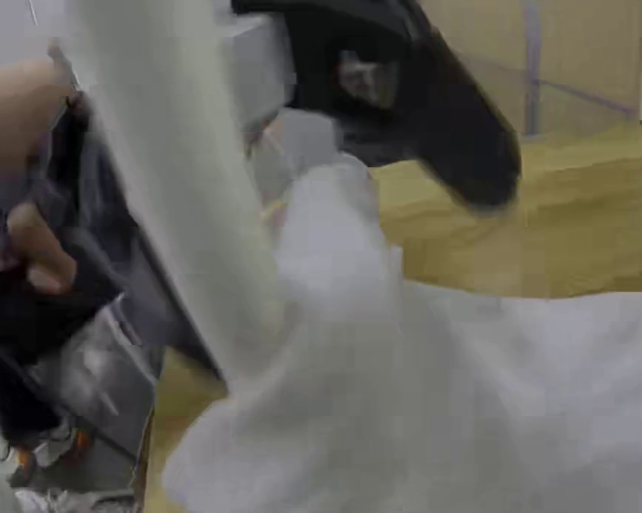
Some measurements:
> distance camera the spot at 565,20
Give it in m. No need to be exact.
0.74m
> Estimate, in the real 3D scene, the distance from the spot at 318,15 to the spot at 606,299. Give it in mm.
286mm
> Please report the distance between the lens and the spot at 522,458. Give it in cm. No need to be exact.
20cm
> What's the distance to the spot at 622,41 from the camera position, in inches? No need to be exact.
23in
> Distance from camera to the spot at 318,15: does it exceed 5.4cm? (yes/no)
yes
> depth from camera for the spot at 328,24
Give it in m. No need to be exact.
0.14m
